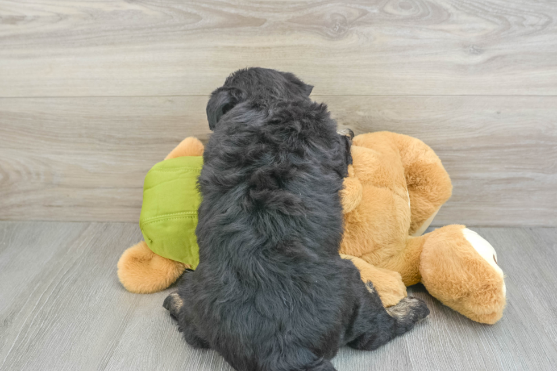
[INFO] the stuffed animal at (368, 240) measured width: 18.7 cm.
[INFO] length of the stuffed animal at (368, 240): 38.0 cm.
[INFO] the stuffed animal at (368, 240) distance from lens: 50.4 cm.
